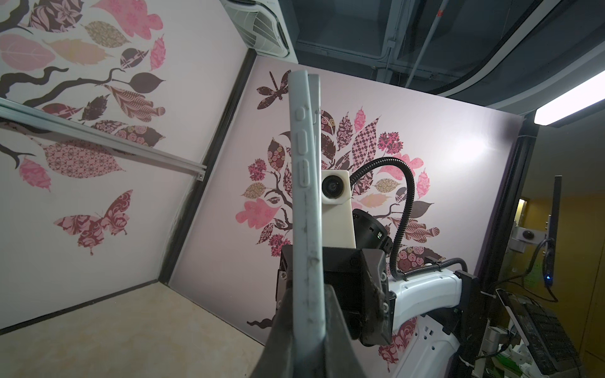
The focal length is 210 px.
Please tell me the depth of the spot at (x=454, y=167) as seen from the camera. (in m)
I'd say 0.705 meters.
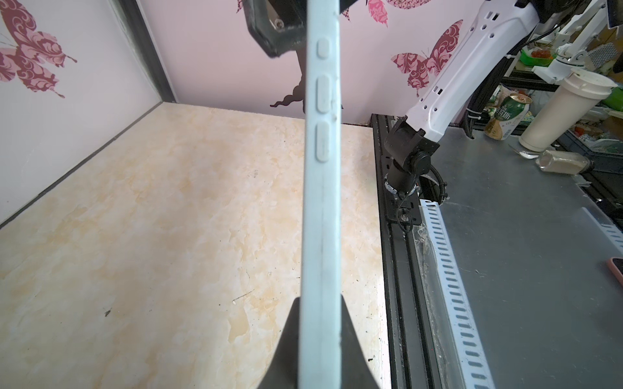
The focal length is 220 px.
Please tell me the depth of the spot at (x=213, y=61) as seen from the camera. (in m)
I'd say 0.694 meters.
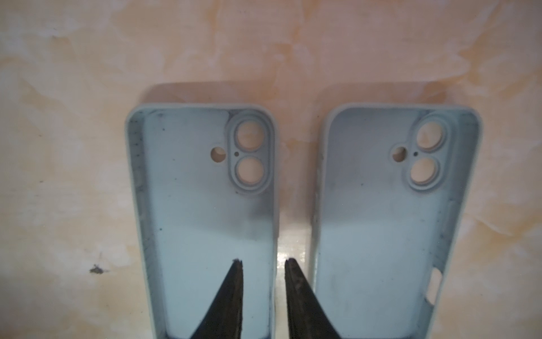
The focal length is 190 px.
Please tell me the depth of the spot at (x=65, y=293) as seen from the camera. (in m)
I'd say 0.119 meters.
